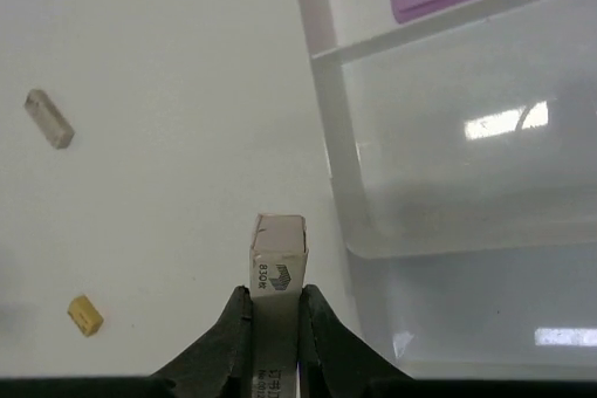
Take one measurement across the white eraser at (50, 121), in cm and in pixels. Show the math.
Physical span ≈ 5.6 cm
Edges: (29, 94), (68, 144)
Span in pixels = sqrt((68 - 29)^2 + (144 - 94)^2) = 63 px
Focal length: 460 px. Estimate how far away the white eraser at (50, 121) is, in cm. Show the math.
Depth = focal length * physical span / span in pixels = 460 * 5.6 / 63 = 40.9 cm
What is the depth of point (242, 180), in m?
0.30
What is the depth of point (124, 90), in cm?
34.6
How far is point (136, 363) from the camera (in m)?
0.41
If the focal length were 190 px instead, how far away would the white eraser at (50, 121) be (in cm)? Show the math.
Depth = focal length * physical span / span in pixels = 190 * 5.6 / 63 = 16.9 cm
